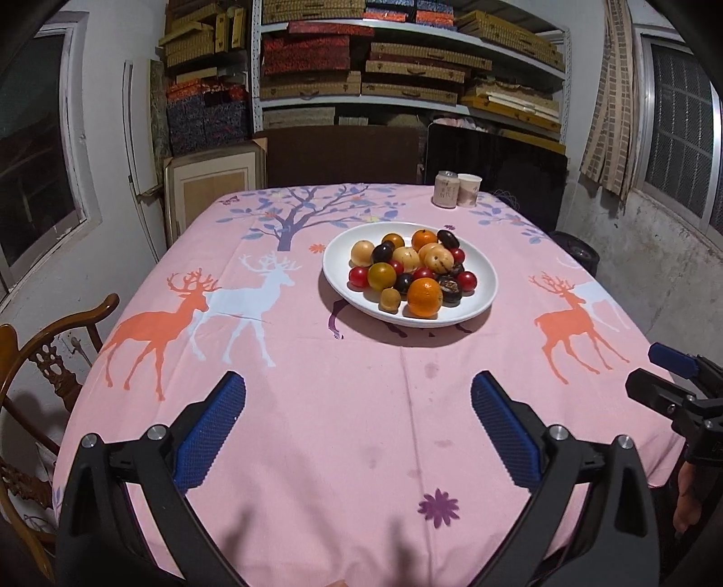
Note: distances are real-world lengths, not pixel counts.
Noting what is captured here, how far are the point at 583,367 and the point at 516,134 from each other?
1593mm

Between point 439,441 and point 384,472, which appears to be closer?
point 384,472

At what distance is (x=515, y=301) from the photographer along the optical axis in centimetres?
38.3

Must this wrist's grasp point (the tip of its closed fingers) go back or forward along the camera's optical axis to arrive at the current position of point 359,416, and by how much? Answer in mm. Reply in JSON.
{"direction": "forward", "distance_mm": 111}

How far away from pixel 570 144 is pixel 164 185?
2.62 metres

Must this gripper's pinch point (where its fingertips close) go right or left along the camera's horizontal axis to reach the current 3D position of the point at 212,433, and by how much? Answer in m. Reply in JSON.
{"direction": "left", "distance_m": 0.050}

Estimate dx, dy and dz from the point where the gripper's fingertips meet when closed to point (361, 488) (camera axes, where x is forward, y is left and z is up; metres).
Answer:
(0.054, -0.003, -0.118)

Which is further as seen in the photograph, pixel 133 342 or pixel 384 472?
pixel 133 342

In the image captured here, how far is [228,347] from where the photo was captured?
0.29 meters

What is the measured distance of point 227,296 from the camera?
0.37m

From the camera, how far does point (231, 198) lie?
0.71 m

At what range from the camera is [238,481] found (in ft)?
0.58

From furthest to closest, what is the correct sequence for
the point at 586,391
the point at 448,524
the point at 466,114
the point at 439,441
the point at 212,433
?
the point at 466,114 → the point at 586,391 → the point at 439,441 → the point at 448,524 → the point at 212,433

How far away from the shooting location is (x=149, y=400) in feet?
0.72

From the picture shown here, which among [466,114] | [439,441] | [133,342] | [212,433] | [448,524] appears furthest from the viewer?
[466,114]

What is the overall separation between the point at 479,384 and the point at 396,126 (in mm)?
1539

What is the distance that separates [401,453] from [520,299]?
0.31 metres

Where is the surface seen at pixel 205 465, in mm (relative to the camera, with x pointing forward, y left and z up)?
(68, 49, -55)

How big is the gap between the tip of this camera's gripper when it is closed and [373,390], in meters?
0.15

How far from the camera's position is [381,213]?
0.63 metres

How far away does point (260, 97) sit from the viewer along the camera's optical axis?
1143 millimetres

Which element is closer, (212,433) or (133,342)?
(212,433)

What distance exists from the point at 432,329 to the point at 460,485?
193mm

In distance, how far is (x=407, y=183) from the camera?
1.46 metres

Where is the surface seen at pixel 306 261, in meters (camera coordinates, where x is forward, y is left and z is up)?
(0.448, 0.083, 0.059)

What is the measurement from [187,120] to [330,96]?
88.6 centimetres

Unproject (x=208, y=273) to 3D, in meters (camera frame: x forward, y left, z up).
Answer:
(0.402, 0.239, 0.039)
